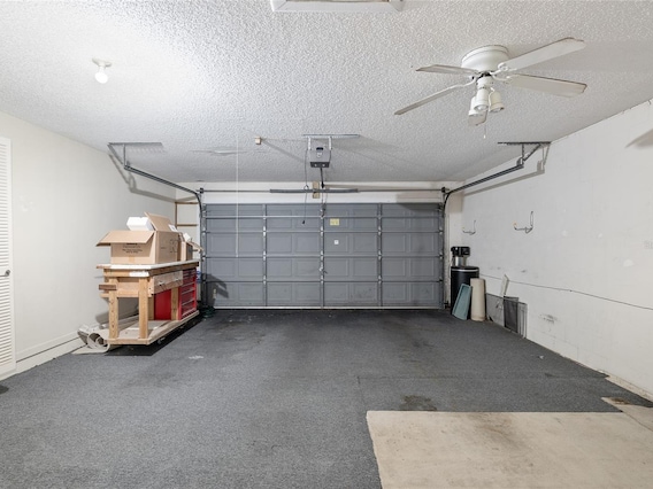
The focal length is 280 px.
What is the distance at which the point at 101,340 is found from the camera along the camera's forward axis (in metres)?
3.60

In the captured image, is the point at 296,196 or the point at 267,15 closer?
the point at 267,15

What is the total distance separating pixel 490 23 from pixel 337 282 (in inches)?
194

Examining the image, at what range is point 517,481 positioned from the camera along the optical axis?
1.64 m

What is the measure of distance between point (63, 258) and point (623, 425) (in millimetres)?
5874

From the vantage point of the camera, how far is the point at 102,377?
282 centimetres

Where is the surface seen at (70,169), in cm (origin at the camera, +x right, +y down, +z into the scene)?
(-335, -98, 351)

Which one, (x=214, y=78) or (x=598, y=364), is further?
(x=598, y=364)

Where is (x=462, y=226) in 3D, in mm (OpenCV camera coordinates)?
(2938, -384, 6120)

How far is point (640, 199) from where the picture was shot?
8.96 ft

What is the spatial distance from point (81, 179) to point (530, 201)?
6.36 meters

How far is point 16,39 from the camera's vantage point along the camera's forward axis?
170 cm

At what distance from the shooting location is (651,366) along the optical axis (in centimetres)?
263

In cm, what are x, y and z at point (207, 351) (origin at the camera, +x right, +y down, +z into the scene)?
(-156, 140, 356)

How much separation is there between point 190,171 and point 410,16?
4.60 meters

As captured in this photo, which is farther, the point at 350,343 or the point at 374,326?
the point at 374,326

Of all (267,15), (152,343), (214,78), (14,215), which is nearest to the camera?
(267,15)

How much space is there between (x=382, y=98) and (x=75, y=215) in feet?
13.5

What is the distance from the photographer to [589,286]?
325cm

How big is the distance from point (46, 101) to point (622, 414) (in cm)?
569

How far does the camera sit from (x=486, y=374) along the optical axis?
119 inches

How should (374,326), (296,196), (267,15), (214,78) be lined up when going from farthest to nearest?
(296,196), (374,326), (214,78), (267,15)

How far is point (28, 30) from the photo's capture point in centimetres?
163
